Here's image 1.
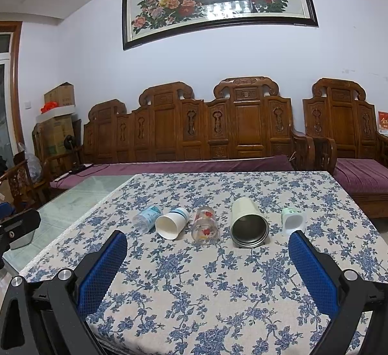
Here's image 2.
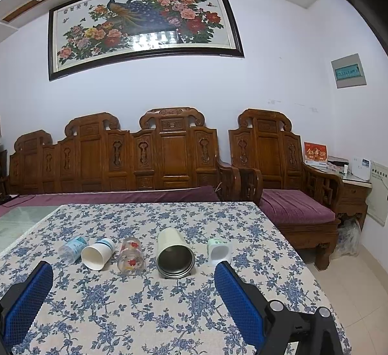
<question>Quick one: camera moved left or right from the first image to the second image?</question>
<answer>right</answer>
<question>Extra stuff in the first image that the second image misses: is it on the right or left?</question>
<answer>left</answer>
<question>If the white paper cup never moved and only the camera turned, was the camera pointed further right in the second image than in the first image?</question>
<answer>yes</answer>
